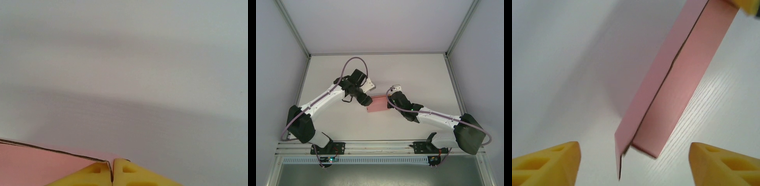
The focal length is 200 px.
**Question:** Depth of the point at (211,181) from the viewer? Use centimeters.
**Answer:** 18.9cm

**Question:** Looking at this photo, is the point at (242,148) or the point at (171,82) farther from where the picture was taken?
**Answer:** The point at (171,82)

**Question:** how far away is the point at (157,120) from the point at (242,148)
Use centimeters.
**Answer:** 8.4cm

**Question:** How far off is the point at (79,144) from whoever took this picture? Use centimeters.
**Answer:** 22.0cm

**Question:** Depth of the point at (157,120) from the viewer? Use centimeters.
**Answer:** 22.3cm

**Question:** Need depth of the point at (105,16) from the camera. Use centimeters.
**Answer:** 31.7cm

**Question:** how far away is the point at (64,40) from the camera in this shot
Use centimeters.
**Answer:** 30.3cm

**Question:** The point at (64,40) from the point at (211,181), distance? Use centimeters.
**Answer:** 26.3cm

